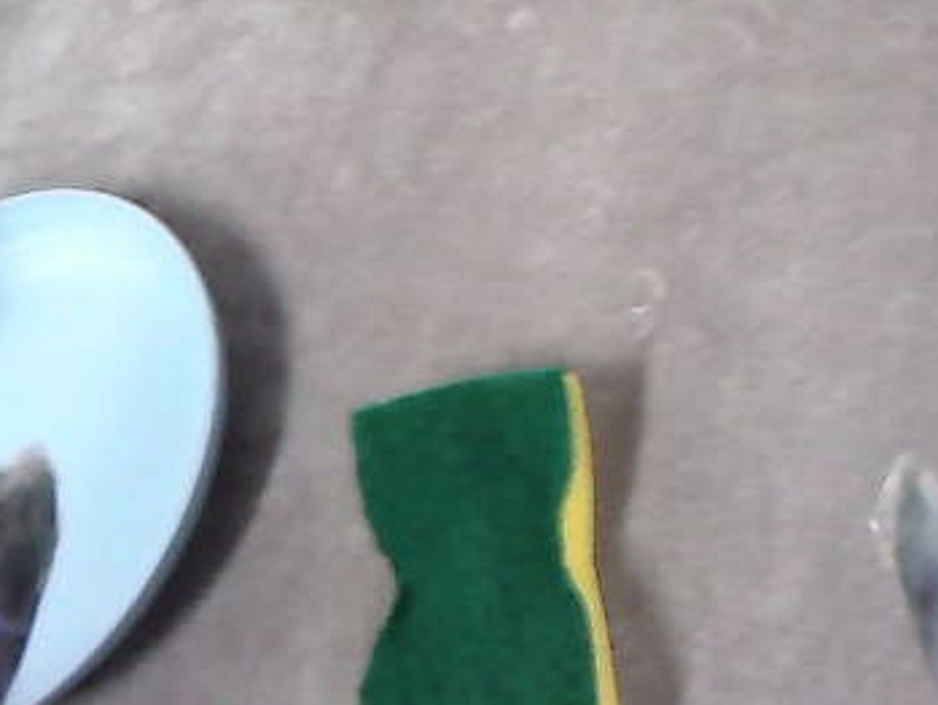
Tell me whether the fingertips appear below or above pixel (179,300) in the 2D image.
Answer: below
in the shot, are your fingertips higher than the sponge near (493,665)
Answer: yes
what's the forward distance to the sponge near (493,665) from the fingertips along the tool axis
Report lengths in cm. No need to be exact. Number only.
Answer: 13
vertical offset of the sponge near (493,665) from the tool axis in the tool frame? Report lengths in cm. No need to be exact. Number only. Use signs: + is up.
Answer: -13
